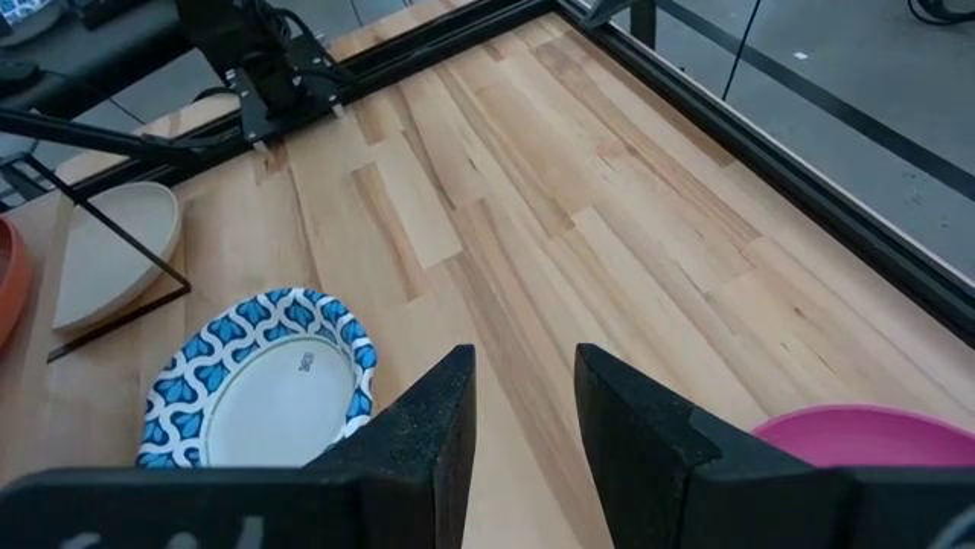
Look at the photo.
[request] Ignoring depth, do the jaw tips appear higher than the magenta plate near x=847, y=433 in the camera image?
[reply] Yes.
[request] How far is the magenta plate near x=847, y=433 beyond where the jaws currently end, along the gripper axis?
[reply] Still 13.8 centimeters.
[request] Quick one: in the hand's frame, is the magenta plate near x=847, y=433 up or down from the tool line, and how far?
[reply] Move the gripper 12.9 centimeters down.
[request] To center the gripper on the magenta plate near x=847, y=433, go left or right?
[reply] Right, I think.
